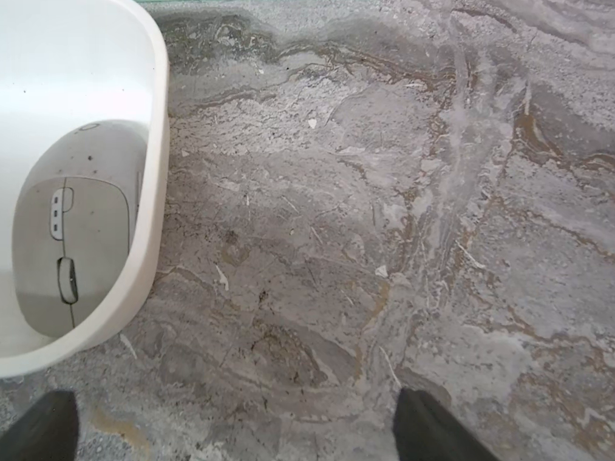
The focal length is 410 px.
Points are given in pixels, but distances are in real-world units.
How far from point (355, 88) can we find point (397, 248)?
9.4 centimetres

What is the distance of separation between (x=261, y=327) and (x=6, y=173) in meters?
0.170

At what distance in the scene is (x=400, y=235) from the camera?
227 millimetres

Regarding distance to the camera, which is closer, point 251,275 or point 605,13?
point 251,275

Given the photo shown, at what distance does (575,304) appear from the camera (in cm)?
22.7

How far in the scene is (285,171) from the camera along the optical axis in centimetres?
23.0

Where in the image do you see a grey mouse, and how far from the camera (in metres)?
(78, 230), 0.169 metres

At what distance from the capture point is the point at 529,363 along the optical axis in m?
0.217

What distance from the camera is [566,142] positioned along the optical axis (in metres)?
0.253

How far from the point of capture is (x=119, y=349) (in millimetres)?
195

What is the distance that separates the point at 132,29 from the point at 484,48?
0.702 feet

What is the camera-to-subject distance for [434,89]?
0.837ft

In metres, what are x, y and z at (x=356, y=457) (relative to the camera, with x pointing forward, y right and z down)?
(0.196, 0.019, 0.091)

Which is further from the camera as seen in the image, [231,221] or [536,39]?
[536,39]

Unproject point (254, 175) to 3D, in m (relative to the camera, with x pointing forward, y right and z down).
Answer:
(0.227, -0.031, -0.030)

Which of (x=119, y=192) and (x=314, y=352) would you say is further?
(x=314, y=352)

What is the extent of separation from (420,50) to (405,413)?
8.75 inches

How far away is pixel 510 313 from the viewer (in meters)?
0.222
